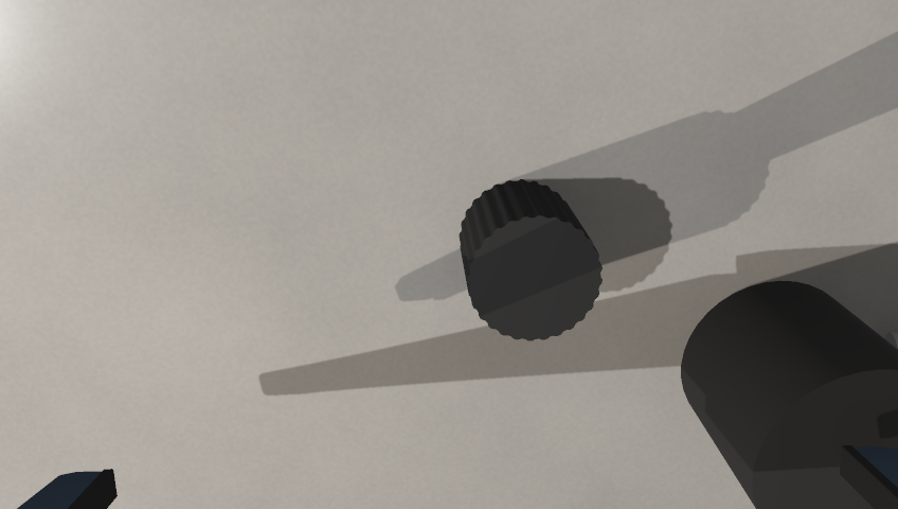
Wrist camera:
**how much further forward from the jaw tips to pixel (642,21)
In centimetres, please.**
2.4 cm.

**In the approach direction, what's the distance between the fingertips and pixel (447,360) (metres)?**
0.031 m.

